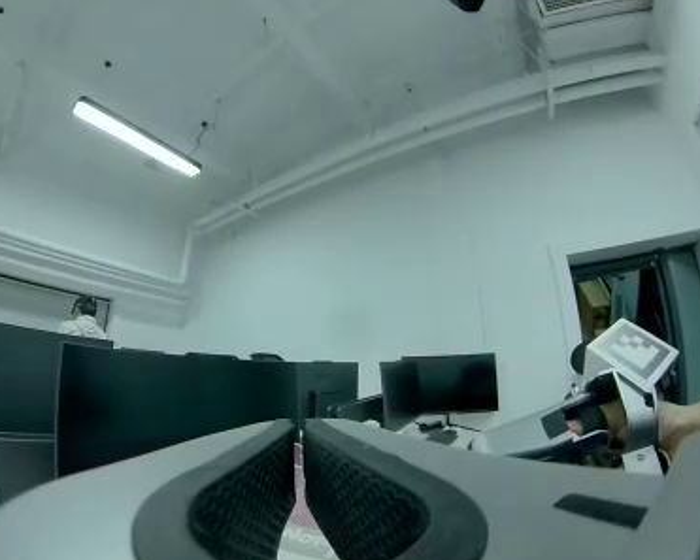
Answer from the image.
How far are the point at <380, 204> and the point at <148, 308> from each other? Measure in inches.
About 110.0 in, straight-line.
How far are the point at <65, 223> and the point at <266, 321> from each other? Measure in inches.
About 87.9 in, straight-line.
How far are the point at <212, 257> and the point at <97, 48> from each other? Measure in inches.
About 99.6 in, straight-line.
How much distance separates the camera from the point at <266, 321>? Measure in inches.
Roughly 105.1 in from the viewpoint.
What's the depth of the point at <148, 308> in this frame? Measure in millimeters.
Approximately 2781 mm.
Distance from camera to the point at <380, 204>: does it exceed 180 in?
no
